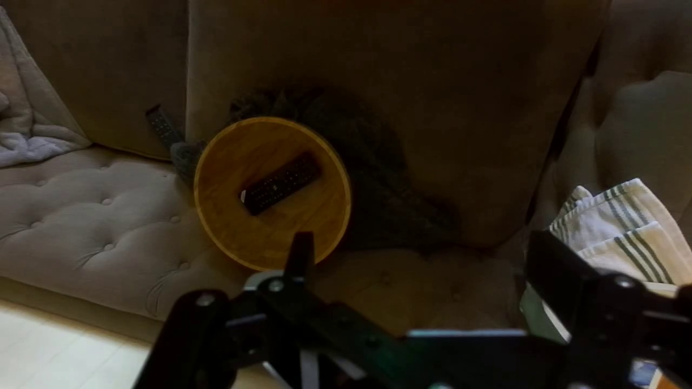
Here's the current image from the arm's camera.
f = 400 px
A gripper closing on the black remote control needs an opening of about 2.3 inches.
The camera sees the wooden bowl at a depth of 31.5 inches.
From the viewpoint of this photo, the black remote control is 30.6 inches away.
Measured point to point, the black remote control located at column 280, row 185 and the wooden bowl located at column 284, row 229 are 3.7 inches apart.
